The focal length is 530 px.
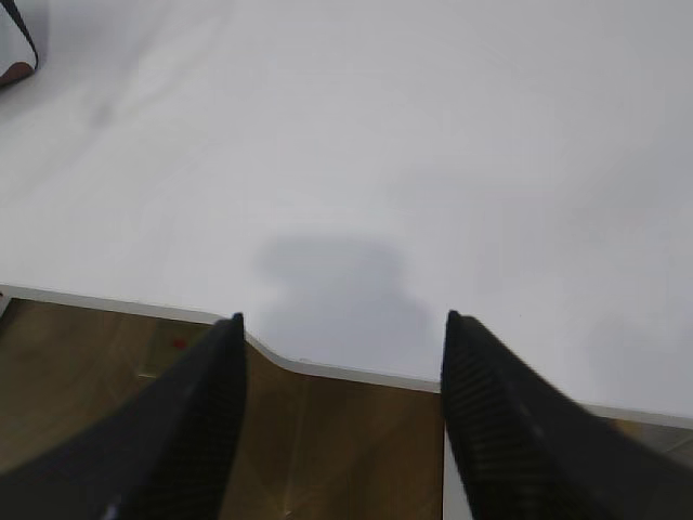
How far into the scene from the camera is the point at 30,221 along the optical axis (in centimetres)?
37.5

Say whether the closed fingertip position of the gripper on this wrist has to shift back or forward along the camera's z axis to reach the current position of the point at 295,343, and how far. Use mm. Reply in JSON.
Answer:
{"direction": "forward", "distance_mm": 219}

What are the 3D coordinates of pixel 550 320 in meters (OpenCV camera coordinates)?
(0.138, 0.054, 0.364)

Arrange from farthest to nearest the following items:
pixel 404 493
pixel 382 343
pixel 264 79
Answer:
pixel 404 493 > pixel 264 79 > pixel 382 343

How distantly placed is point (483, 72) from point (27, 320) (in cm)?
118.5

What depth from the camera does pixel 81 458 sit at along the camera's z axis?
68 millimetres

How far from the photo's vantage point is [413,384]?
339 millimetres

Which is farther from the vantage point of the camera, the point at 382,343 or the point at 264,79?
the point at 264,79

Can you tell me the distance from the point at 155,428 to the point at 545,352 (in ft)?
1.049

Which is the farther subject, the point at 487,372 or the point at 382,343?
the point at 382,343

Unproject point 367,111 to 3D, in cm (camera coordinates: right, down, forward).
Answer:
(1.6, -11.3, 46.6)

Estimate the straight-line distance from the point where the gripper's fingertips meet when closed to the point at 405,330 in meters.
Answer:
0.236

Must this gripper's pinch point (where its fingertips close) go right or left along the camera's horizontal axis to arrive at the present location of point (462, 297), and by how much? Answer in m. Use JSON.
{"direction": "right", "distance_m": 0.080}

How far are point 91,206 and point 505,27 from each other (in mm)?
432

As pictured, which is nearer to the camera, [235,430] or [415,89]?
[235,430]

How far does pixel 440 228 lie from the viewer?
1.315 feet

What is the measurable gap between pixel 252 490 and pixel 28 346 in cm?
60.1

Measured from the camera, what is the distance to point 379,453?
113.1 centimetres

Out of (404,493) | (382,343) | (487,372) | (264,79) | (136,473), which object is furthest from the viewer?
(404,493)

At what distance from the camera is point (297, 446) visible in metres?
1.127

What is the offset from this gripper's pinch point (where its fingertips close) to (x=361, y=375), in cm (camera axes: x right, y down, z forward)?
(0.9, 6.1, 21.9)

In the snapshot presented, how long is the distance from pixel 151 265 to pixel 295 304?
102 millimetres

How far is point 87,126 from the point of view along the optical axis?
428mm

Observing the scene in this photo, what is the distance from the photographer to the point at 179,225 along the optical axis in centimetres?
38.3

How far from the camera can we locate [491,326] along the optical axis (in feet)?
1.174

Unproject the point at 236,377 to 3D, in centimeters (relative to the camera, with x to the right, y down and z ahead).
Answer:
(-2.3, 2.8, 10.9)

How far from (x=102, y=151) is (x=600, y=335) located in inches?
15.29
